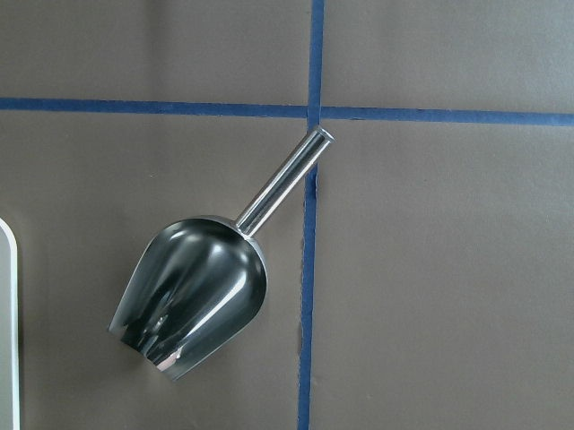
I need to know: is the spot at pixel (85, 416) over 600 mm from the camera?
No
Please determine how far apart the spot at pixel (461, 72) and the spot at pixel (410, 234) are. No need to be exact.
About 140 mm, straight-line.
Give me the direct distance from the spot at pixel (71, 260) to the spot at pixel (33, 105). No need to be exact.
The distance is about 131 mm.
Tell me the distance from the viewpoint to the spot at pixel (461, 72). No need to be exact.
Around 340 mm.
